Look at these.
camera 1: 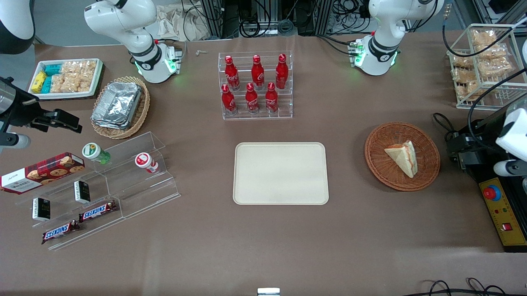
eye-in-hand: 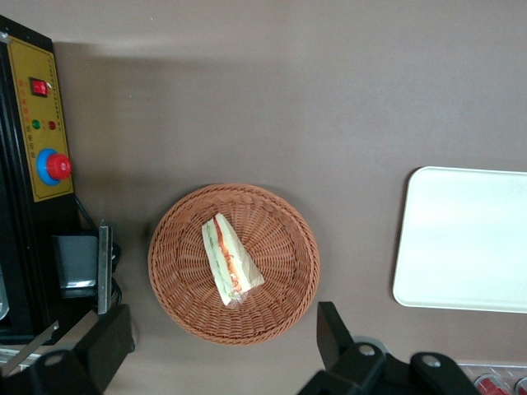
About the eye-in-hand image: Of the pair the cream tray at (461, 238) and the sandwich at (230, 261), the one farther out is the cream tray.
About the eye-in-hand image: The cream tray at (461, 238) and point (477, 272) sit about 3.0 inches from each other.
